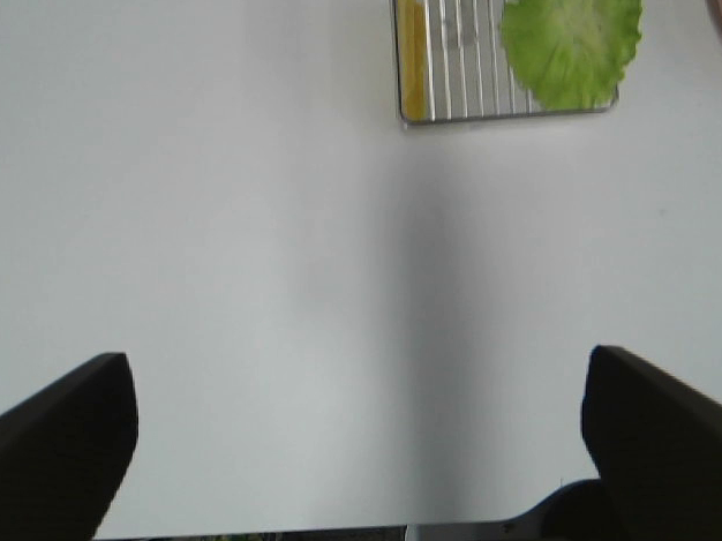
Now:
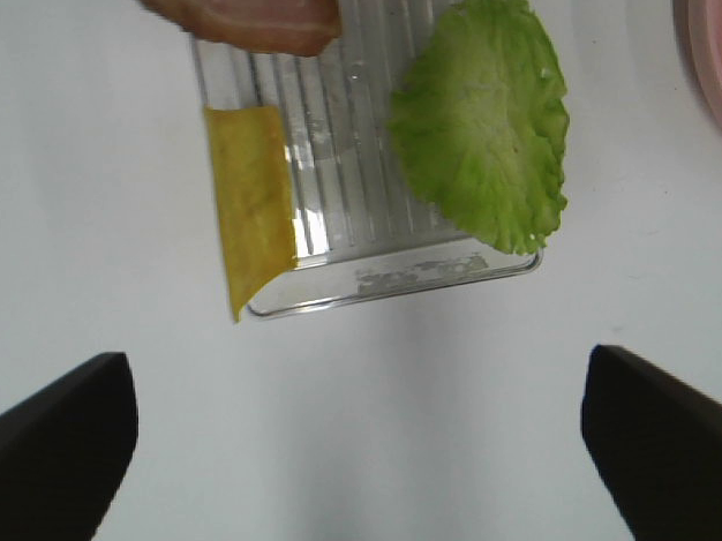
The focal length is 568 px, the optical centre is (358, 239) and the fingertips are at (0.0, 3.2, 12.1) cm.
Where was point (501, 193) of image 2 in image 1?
[584, 70]
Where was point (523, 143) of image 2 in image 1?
[606, 17]
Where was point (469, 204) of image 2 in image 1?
[557, 87]
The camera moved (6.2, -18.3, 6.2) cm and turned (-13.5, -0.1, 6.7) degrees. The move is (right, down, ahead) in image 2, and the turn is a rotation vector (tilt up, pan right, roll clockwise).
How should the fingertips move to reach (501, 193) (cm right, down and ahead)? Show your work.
Match in image 1: (584, 70)
Lens distortion: small
Corrected for the turn = (584, 70) rotated by (13.5, 0.1, -6.7) degrees = (579, -120)
Shift in y = -120 - 193 = -313 px
Pixels from centre = -120 - 239 = -359 px
Depth = (focal length · move down - pixels from centre · move ahead) / shift = (568 · (-18.3) - (-359) · 6.2) / (-313) = (-10394.4 - (-2225.8)) / (-313) = -8168.6 / (-313) = 26.1 cm
Right of the camera = (x - centre x) · depth / focal length = (501 - 358) · 26.1 / 568 = 6.6 cm
Down from the camera = (y - centre y) · depth / focal length = (193 - 239) · 26.1 / 568 = -2.1 cm
Offset = (right, down, depth) - fingertips = (6.6, -2.1, 26.1) - (0.0, 3.2, 12.1) = (6.6, -5.3, 14.0) cm
Between the fingers? no
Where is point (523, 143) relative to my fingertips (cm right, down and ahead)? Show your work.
Match in image 1: (606, 17)
Lens distortion: small
Corrected for the turn = (606, 17) rotated by (13.5, 0.1, -6.7) degrees = (602, -190)
Shift in y = -190 - 143 = -333 px
Pixels from centre = -190 - 239 = -429 px
Depth = (focal length · move down - pixels from centre · move ahead) / shift = (568 · (-18.3) - (-429) · 6.2) / (-333) = (-10394.4 - (-2659.8)) / (-333) = -7734.6 / (-333) = 23.2 cm
Right of the camera = (x - centre x) · depth / focal length = (523 - 358) · 23.2 / 568 = 6.7 cm
Down from the camera = (y - centre y) · depth / focal length = (143 - 239) · 23.2 / 568 = -3.9 cm
Offset = (right, down, depth) - fingertips = (6.7, -3.9, 23.2) - (0.0, 3.2, 12.1) = (6.7, -7.1, 11.1) cm
Between the fingers? no
